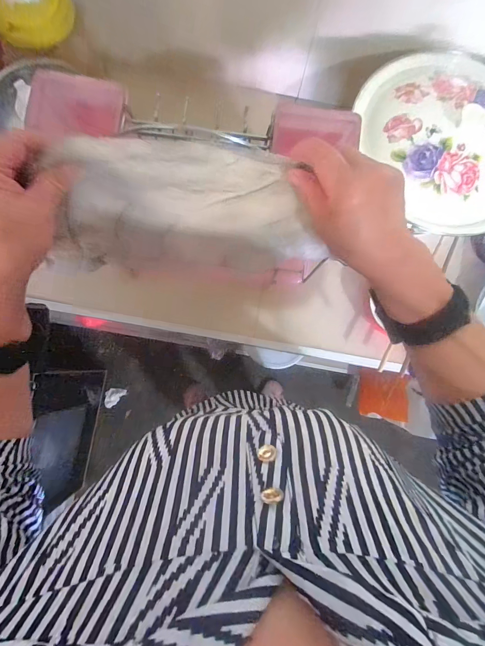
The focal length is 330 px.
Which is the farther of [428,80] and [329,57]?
[329,57]

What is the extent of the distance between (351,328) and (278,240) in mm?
307

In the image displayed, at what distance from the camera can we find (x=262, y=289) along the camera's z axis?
0.596 metres

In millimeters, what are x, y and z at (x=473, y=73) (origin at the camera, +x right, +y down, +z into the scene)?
(345, -372, 495)

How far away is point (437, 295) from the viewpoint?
0.279 metres

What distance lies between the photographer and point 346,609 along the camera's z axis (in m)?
0.124

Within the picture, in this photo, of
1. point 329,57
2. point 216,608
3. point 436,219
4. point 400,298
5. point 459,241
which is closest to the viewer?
point 216,608

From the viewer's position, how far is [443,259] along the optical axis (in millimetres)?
560

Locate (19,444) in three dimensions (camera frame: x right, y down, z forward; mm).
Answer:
(-201, 110, 300)

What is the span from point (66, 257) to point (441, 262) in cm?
56.7

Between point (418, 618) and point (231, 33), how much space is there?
28.32 inches

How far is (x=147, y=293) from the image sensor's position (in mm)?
620

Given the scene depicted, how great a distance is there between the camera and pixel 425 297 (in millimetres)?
281

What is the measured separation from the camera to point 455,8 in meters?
0.579

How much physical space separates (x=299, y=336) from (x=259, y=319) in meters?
0.079

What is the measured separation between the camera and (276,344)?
0.604 meters

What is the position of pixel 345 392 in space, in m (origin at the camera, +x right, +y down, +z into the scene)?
(0.423, 0.285, 1.361)

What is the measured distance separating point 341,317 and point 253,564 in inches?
19.62

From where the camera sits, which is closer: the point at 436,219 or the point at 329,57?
the point at 436,219

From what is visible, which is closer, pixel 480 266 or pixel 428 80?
pixel 428 80

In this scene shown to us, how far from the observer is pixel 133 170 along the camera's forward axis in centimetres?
29.2

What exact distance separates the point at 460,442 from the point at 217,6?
2.191 ft

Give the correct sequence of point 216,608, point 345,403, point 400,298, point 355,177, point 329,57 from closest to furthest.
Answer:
point 216,608
point 355,177
point 400,298
point 329,57
point 345,403
